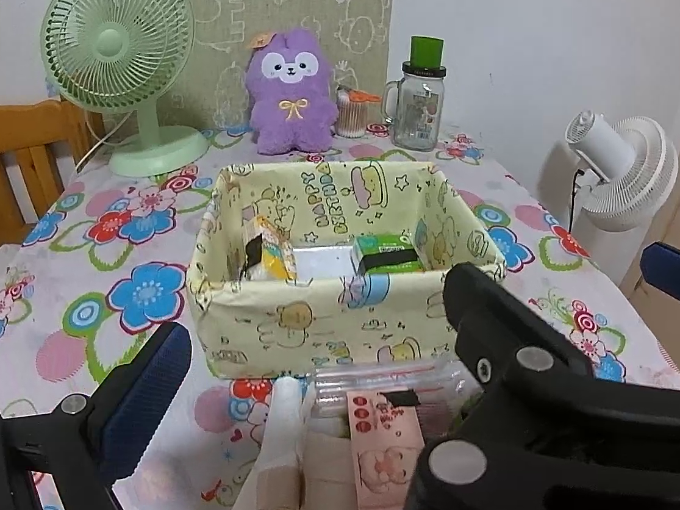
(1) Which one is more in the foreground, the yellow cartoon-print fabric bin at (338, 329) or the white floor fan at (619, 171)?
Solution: It's the yellow cartoon-print fabric bin.
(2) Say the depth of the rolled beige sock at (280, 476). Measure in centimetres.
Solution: The camera is 15.5 centimetres from the rolled beige sock at (280, 476).
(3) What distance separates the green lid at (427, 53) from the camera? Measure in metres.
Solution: The depth is 0.524 metres.
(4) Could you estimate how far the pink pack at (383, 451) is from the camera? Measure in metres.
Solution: 0.169 metres from the camera.
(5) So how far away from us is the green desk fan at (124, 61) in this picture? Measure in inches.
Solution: It's roughly 14.7 inches from the lens.
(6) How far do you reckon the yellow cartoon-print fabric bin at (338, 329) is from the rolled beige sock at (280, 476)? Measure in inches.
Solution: Somewhere around 3.7 inches.
